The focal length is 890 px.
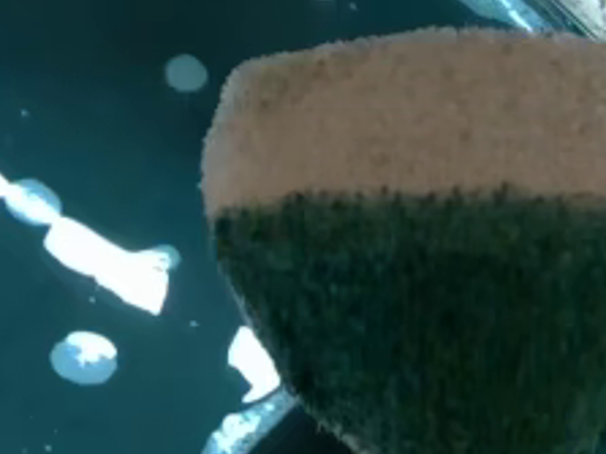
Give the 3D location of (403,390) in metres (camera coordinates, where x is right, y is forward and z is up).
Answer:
(0.008, 0.067, -0.012)

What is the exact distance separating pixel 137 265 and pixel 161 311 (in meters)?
0.02

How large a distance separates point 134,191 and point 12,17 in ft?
0.17

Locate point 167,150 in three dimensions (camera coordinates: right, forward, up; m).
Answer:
(-0.033, 0.234, 0.019)

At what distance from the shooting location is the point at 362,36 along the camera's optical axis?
213mm

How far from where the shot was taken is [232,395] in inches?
10.62

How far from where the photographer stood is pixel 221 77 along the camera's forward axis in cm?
22.3

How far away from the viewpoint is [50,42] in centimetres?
22.3

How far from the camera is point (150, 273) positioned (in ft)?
0.82

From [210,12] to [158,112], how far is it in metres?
0.03

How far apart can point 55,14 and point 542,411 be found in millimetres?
182

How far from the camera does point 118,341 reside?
0.863ft

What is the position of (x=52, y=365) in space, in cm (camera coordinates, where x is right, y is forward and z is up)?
(-6.9, 26.9, -3.9)

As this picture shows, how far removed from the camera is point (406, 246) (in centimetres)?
6.2

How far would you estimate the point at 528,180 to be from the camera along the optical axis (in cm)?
5.9

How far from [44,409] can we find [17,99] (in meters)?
0.10

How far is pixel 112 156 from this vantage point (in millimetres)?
236
